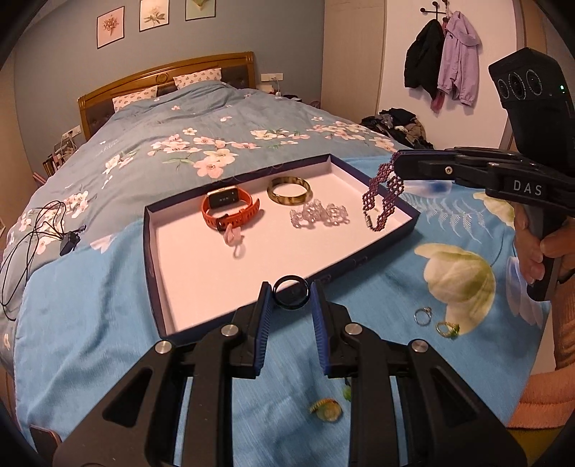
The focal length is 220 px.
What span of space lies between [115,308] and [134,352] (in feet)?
0.187

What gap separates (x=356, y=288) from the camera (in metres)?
0.199

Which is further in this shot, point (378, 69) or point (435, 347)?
point (378, 69)

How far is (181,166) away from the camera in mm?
469

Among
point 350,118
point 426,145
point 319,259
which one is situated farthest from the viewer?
point 350,118

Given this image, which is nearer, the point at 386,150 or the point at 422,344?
the point at 422,344

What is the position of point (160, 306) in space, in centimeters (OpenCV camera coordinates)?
(-10.8, 6.3, 15.4)

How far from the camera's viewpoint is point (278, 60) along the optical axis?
1.843 metres

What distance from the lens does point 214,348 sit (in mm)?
66

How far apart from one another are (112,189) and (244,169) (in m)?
0.354

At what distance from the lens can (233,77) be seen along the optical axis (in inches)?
65.72

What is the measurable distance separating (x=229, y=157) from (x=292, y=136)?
1.087 feet

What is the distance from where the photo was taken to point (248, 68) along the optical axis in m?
1.704

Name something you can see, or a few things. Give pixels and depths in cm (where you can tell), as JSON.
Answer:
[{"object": "black cable", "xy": [31, 234]}, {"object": "black ring", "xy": [291, 292]}, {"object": "silver ring", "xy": [423, 317]}, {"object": "small yellow-green ornament", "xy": [327, 408], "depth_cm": 11.3}, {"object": "purple beaded bracelet", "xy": [381, 195]}, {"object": "dark blue tray", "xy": [335, 245], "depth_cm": 23.9}]

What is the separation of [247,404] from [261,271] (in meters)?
0.124

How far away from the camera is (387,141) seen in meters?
0.775

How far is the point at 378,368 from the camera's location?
0.056m

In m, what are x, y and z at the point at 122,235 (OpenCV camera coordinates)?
(-0.225, 0.005, 0.234)
